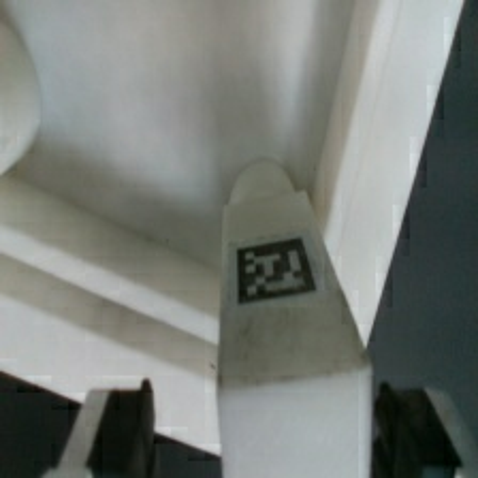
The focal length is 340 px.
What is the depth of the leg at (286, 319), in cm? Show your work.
True size ≈ 2.9 cm
Edge pixels: (220, 319), (353, 319)
Size in pixels = 353 − 220 = 133 px
Distance = focal length × true size ÷ size in pixels = 340 × 2.9 ÷ 133 = 7.4 cm
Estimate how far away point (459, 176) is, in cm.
15.4
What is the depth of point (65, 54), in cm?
13.6
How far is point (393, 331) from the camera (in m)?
0.169
